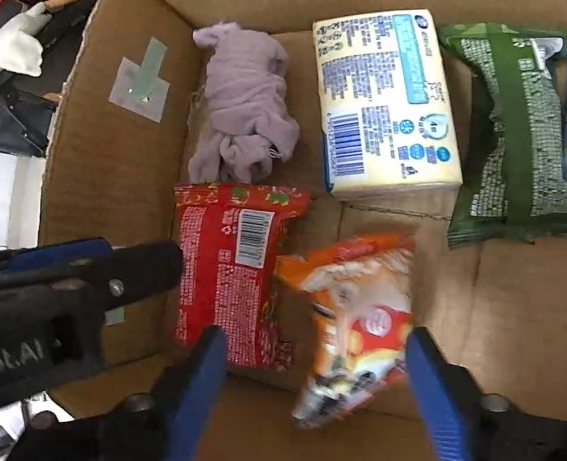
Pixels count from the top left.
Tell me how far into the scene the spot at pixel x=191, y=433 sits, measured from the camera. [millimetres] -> Its depth is about 81mm.
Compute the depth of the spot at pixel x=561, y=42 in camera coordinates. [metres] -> Roughly 0.105m from the viewpoint.
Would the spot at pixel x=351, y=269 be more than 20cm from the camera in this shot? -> No
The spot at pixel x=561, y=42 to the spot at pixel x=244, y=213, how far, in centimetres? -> 17.9cm or so.
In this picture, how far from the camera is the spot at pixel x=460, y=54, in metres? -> Around 0.134m.
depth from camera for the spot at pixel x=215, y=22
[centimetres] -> About 20.0cm from the camera.
